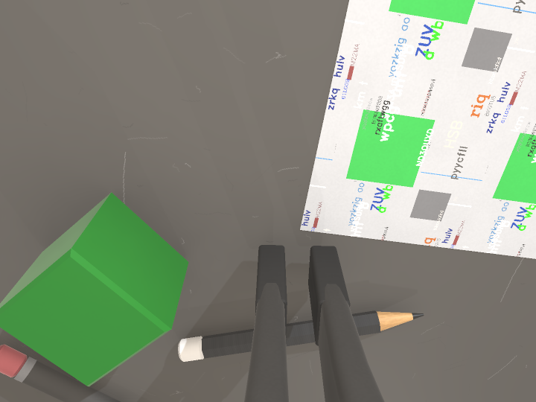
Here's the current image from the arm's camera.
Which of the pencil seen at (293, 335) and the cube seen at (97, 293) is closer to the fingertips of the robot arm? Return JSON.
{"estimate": "pencil"}
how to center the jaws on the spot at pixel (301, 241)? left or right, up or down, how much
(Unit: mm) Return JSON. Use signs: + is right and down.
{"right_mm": 2, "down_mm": -6}
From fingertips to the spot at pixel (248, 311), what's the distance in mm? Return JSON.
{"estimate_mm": 33}
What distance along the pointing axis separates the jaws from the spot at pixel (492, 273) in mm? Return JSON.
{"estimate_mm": 9}
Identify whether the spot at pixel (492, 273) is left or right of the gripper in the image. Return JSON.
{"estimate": "right"}
